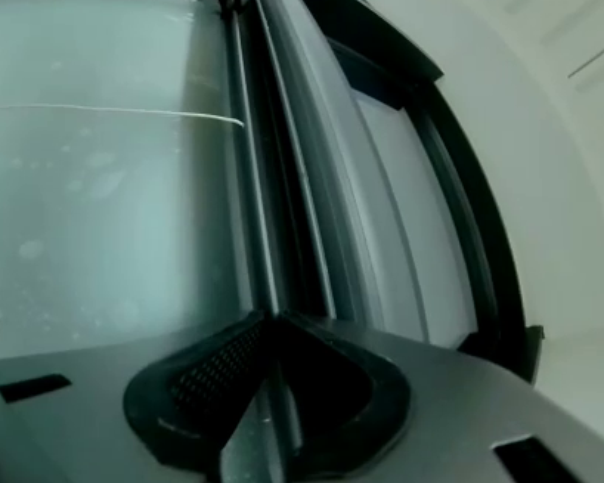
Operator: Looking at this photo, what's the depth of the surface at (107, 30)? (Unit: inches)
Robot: 5.2 in
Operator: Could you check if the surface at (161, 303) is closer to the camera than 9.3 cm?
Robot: no
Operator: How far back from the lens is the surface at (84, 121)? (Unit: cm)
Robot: 12.0 cm
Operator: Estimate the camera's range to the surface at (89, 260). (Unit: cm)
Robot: 11.4 cm
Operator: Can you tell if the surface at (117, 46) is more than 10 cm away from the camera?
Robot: yes
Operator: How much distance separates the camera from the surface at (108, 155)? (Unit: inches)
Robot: 5.2 in
